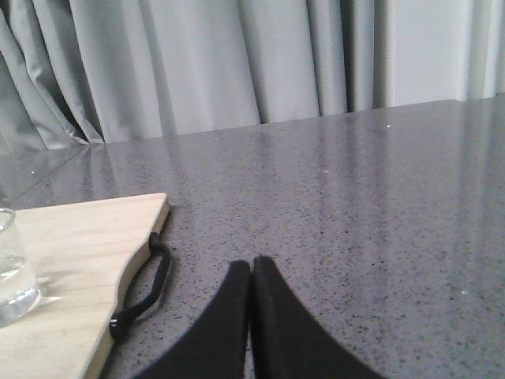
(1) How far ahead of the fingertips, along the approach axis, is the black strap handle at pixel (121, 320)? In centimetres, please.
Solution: 9.4 centimetres
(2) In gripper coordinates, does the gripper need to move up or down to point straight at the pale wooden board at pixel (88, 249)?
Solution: down
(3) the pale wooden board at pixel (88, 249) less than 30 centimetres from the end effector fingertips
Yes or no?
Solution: yes
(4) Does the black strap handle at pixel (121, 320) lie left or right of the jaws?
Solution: left
